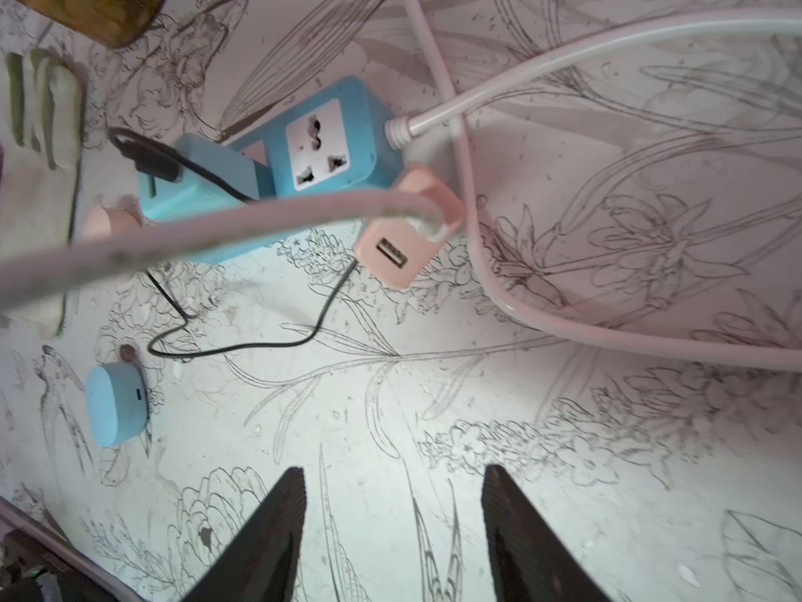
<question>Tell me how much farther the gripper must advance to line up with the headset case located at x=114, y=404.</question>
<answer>Something like 12.7 cm.</answer>
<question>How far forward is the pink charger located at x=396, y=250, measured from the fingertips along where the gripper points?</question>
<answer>About 6.3 cm along the axis.</answer>
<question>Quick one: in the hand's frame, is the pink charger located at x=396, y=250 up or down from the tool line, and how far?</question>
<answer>The gripper's vertical error to the pink charger located at x=396, y=250, expressed in its own frame, is 4.3 cm up.</answer>
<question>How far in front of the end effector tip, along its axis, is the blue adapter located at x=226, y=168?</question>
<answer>9.7 cm.</answer>
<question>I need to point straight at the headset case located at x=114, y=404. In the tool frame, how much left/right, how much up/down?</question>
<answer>Aligning the claw with the headset case located at x=114, y=404 in the gripper frame takes 20.8 cm to the left and 9.3 cm down.</answer>
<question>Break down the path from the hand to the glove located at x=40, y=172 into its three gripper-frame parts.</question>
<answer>Move the gripper 34.7 cm to the left, 4.0 cm up and 28.0 cm forward.</answer>
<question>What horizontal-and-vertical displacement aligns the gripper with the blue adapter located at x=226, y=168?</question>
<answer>Approximately 7.6 cm to the left and 6.7 cm up.</answer>
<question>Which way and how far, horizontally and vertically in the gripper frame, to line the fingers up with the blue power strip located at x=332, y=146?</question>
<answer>The alignment correction needed for the blue power strip located at x=332, y=146 in the gripper's own frame is 3.1 cm to the left and 7.4 cm up.</answer>
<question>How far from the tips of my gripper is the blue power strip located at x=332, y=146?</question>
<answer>Distance is 13.9 cm.</answer>
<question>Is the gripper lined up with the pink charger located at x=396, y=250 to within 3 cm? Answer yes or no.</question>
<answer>No.</answer>
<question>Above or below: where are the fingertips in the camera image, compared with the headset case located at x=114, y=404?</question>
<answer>In the camera image, the fingertips are below the headset case located at x=114, y=404.</answer>
